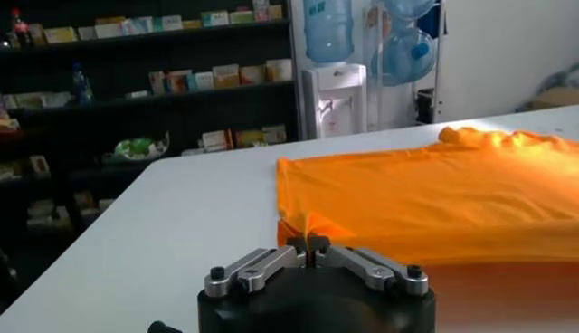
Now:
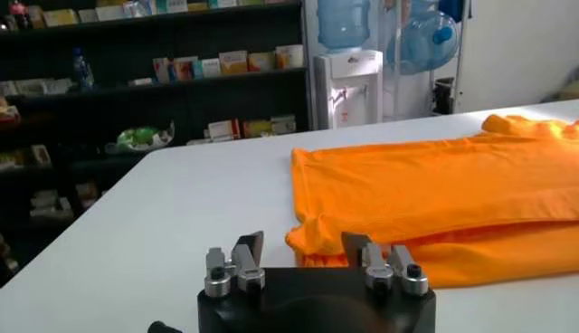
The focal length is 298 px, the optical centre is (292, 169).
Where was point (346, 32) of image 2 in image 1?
[331, 47]
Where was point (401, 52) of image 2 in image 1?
[383, 66]
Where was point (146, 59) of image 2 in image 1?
[142, 73]
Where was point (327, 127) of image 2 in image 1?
[315, 136]
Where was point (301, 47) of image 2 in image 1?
[290, 61]
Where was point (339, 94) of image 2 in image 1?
[326, 105]
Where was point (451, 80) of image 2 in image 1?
[432, 90]
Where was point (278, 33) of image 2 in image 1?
[268, 48]
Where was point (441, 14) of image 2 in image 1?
[419, 31]
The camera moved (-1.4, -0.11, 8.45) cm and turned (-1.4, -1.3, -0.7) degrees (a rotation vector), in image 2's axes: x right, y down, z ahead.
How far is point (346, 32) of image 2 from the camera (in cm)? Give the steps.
In image 1: (331, 47)
Lens distortion: small
With the camera's turn undone = (331, 47) rotated by (1.4, 1.3, 0.7) degrees = (340, 39)
Disparity in y = 39 − 32 = 7 px, too small to triangulate
Depth ≈ 148.9 cm
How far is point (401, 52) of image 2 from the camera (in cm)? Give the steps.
In image 1: (383, 66)
Lens distortion: small
With the camera's turn undone = (383, 66) rotated by (1.4, 1.3, 0.7) degrees = (393, 58)
Disparity in x = 393 − 401 = -8 px, too small to triangulate
Depth ≈ 153.1 cm
